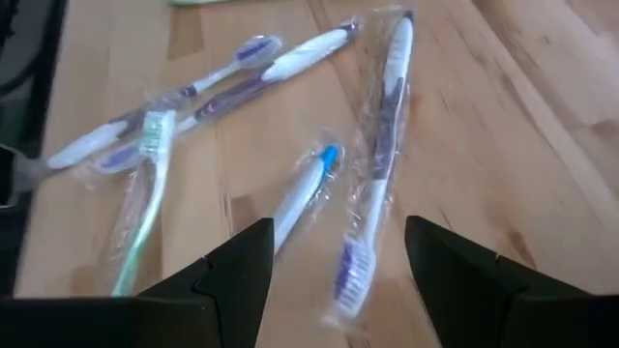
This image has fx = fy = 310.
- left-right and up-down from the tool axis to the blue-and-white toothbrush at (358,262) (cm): 0.8 to the right and 2.7 down
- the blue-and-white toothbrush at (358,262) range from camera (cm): 13.4
